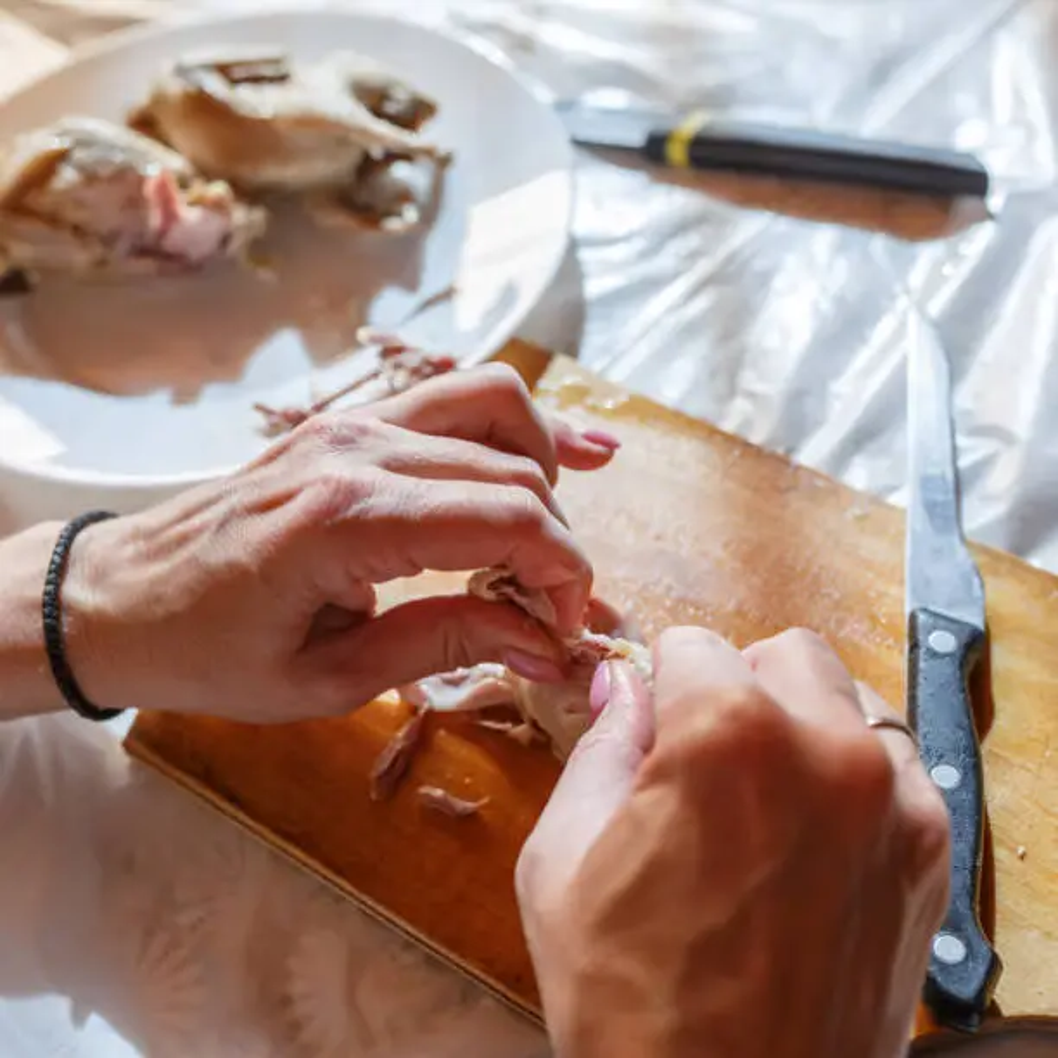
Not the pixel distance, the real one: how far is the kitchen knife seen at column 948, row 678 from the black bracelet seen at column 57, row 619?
around 24.6 centimetres
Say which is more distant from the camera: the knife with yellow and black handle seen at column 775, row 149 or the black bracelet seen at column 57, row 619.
the knife with yellow and black handle
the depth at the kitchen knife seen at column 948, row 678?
around 50.8 centimetres
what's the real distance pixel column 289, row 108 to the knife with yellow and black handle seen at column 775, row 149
around 19.2 centimetres
